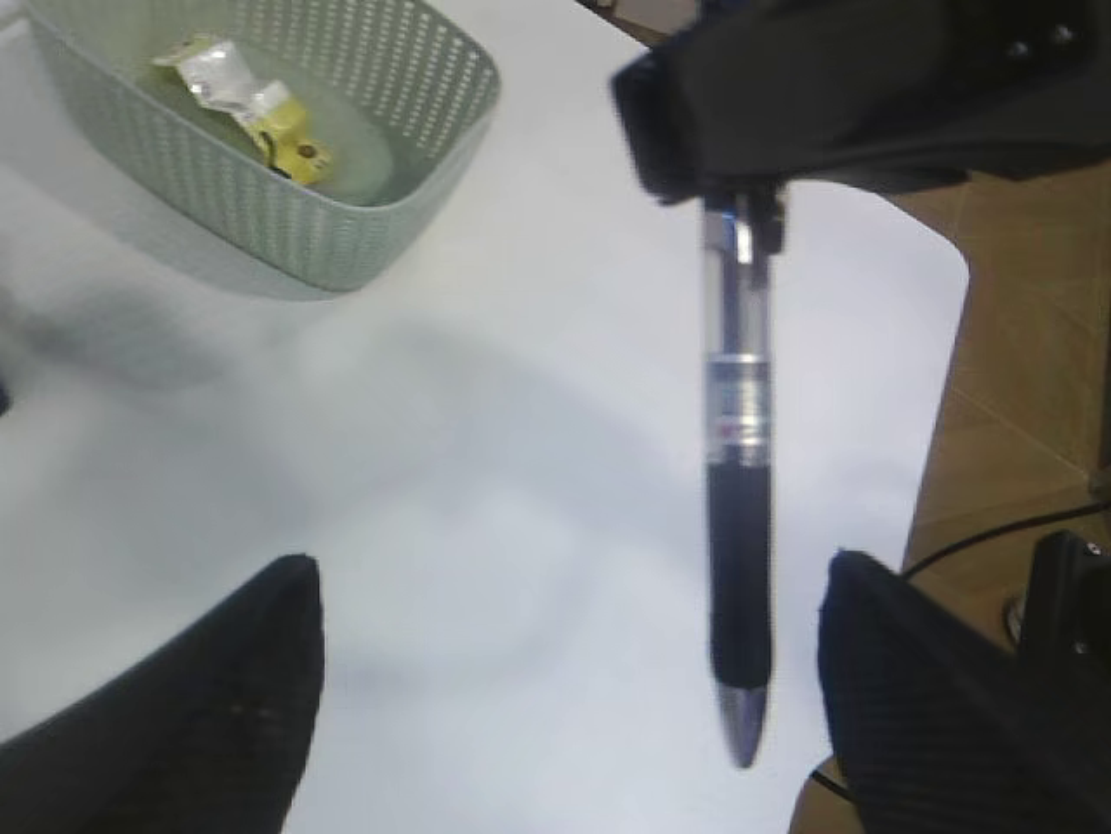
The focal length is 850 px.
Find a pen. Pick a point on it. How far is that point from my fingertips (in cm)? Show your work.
Where the fingertips would meet: pixel (572, 614), depth ≈ 12.0 cm
Pen: pixel (738, 221), depth ≈ 13.4 cm
Forward = object depth - fingertip depth = 13.4 - 12.0 = 1.4 cm
Right of the fingertips ≈ 2.6 cm
Down from the fingertips ≈ -5.8 cm
Total distance = √(forward² + right² + down²) = √(1.4² + 2.6² + (-5.8)²) = 6.5 cm
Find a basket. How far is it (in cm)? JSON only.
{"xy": [400, 65], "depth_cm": 52.2}
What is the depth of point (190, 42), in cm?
51.6
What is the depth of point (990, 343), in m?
2.016
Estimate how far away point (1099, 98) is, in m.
0.131
